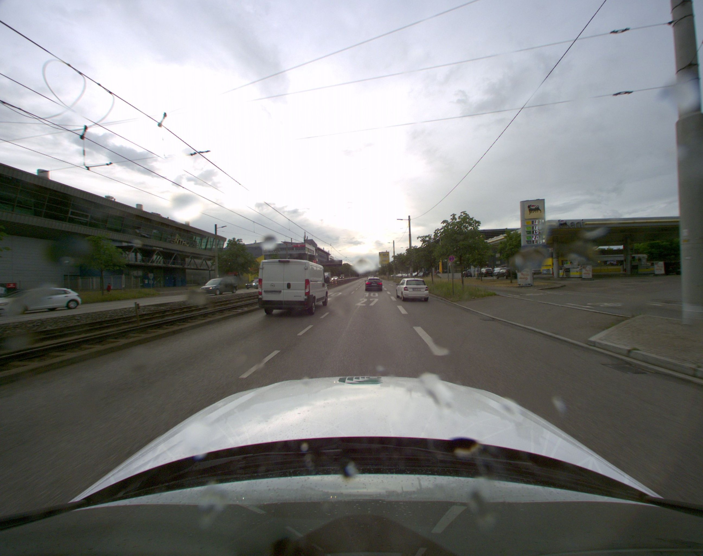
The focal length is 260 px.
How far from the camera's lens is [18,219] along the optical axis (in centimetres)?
3311

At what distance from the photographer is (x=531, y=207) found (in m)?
21.4

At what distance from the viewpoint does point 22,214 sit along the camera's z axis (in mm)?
33715

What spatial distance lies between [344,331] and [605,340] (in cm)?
601

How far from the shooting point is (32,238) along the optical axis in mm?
37936

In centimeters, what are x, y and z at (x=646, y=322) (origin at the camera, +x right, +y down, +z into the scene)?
(747, 117, 677)

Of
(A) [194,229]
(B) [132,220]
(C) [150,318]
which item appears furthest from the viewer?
(A) [194,229]

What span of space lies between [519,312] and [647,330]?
14.3 ft

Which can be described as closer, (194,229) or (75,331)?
(75,331)

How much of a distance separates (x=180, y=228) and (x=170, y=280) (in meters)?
12.5

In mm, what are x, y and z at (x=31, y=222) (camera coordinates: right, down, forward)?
(-42619, -6988, 34500)

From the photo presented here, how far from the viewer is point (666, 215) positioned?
1033 inches

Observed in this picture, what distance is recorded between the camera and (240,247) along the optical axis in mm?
53395

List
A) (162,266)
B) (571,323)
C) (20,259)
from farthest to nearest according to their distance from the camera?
(162,266)
(20,259)
(571,323)

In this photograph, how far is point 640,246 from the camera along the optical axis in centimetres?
5169

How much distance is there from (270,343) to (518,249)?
25.8 meters

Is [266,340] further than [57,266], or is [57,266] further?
[57,266]

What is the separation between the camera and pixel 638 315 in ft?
25.5

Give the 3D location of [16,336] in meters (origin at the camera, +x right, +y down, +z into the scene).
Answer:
(-10.50, 1.83, 8.14)

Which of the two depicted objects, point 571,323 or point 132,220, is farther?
point 132,220

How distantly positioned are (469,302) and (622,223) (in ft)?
78.2

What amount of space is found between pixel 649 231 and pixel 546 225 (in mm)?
16149

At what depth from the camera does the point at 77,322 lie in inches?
416
